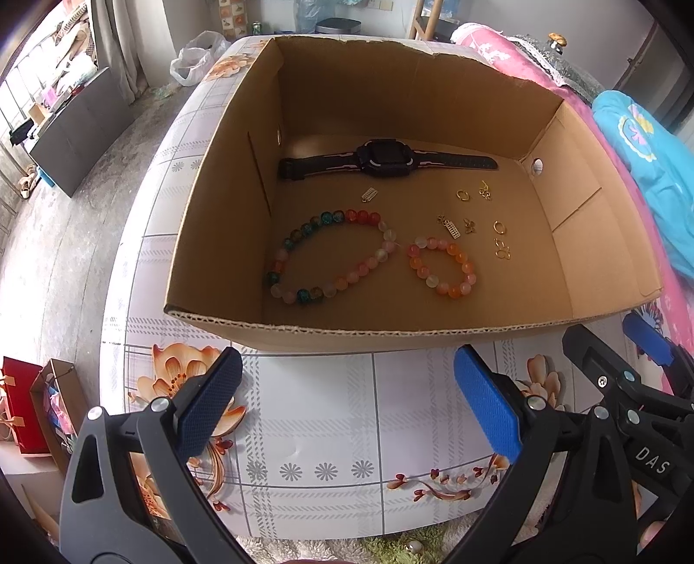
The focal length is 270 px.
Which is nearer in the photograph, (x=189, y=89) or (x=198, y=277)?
(x=198, y=277)

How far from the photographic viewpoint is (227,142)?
0.104m

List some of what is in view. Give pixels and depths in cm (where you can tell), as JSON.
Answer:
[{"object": "long multicolour bead bracelet", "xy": [330, 256]}, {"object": "black watch", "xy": [384, 159], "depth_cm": 22.2}, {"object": "small orange-pink bead bracelet", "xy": [443, 273]}, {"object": "open cardboard box", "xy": [347, 336], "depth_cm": 7.3}]

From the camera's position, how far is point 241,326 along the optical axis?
0.225 feet

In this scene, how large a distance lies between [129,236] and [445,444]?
1.066 feet

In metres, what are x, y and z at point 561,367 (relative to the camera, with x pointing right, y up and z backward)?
(0.200, -0.085, -0.181)

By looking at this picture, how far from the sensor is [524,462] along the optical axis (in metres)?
0.043

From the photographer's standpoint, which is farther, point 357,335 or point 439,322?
point 439,322

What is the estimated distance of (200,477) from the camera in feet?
0.423

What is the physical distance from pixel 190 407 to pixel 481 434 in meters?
0.195

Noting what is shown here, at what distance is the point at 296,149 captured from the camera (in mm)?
235

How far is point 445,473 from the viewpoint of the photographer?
0.147 metres

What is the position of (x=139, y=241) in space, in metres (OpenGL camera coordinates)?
(-0.192, 0.032, -0.187)

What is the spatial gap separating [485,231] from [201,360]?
0.258 meters

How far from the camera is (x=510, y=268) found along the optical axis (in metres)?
0.208

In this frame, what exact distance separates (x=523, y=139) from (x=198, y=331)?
378 millimetres

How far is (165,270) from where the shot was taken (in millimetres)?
181

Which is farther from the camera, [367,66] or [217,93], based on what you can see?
[217,93]
